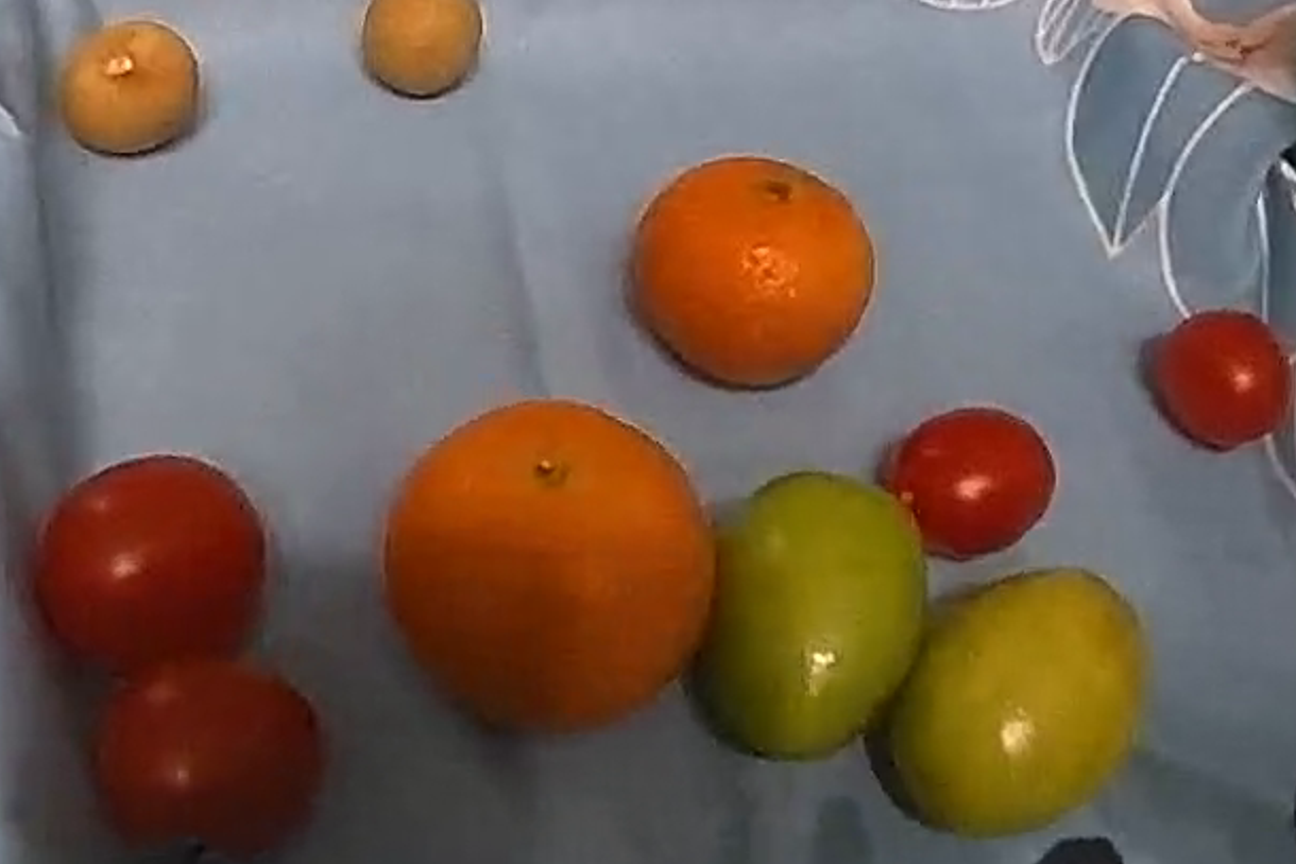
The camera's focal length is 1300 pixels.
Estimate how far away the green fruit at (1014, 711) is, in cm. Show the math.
Actual size ~ 3.7 cm
Edge pixels: (1014, 578), (1014, 833)
Size in the image = 833 - 578 = 255 px
Distance from the camera = focal length * actual size / size in the image = 1300 * 3.7 / 255 = 18.9 cm
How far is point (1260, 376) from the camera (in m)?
0.247
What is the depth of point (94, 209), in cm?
22.0
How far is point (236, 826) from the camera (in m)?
0.151
